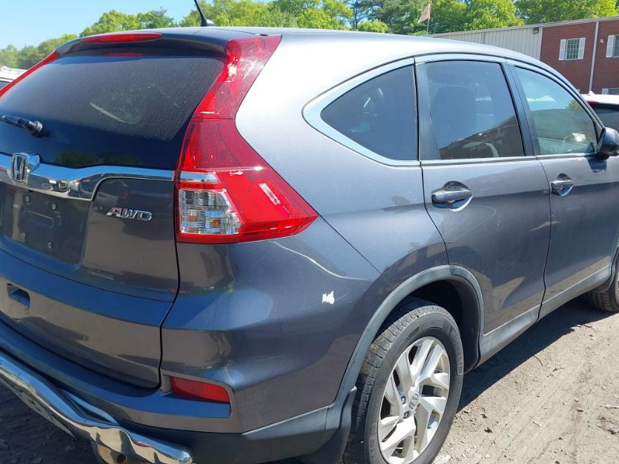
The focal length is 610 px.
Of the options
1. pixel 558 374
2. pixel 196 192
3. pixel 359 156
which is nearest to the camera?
pixel 196 192

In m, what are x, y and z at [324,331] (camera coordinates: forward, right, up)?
(2.05, 0.05, -0.34)

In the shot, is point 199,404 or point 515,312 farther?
point 515,312

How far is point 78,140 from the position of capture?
84.5 inches

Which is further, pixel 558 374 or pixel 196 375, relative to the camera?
pixel 558 374

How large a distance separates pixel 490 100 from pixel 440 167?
30.2 inches

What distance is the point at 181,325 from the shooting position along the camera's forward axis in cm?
188

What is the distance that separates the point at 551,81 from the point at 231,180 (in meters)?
2.66

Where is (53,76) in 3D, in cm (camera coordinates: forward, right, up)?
(262, -110, 67)

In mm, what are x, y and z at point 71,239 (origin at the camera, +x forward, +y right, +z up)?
(2186, -856, -27)

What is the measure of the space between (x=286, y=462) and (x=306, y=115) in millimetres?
1653

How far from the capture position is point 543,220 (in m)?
3.21

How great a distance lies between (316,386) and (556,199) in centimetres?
197

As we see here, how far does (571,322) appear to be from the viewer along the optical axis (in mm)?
4653

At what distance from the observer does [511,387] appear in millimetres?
3595

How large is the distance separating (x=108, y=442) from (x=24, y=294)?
75 cm

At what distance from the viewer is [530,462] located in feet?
9.41

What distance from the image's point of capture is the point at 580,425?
3193mm

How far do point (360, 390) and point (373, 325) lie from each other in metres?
0.25

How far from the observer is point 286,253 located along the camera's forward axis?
196 centimetres

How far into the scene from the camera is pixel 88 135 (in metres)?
2.13

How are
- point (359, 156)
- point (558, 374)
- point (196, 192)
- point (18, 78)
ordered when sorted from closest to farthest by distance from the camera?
point (196, 192), point (359, 156), point (18, 78), point (558, 374)

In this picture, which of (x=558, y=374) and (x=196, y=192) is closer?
(x=196, y=192)
